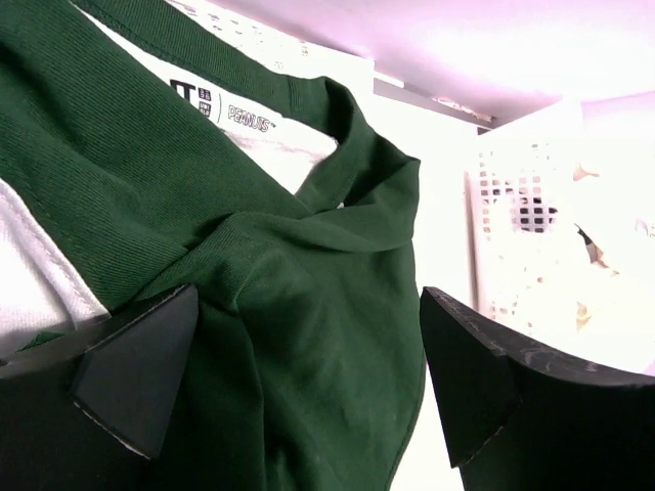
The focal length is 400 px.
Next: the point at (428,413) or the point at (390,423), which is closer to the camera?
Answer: That would be the point at (390,423).
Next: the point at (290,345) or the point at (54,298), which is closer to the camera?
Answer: That would be the point at (54,298).
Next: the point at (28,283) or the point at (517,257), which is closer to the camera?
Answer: That would be the point at (28,283).
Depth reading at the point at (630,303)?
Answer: Its depth is about 16.4 inches.
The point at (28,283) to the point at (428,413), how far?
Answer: About 12.7 inches apart.
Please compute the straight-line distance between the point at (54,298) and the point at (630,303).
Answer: Roughly 19.9 inches in a straight line.
